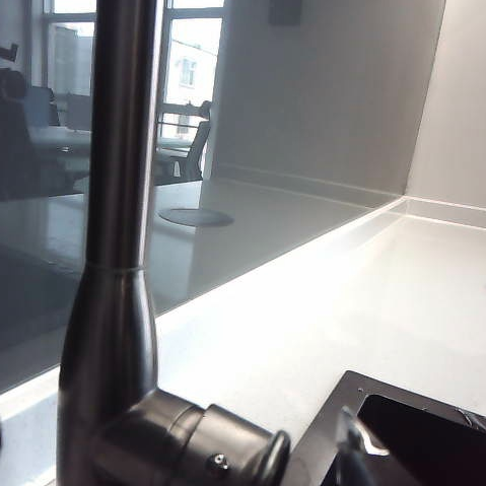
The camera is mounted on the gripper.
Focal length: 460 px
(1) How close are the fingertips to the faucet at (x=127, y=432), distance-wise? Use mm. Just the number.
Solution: 95
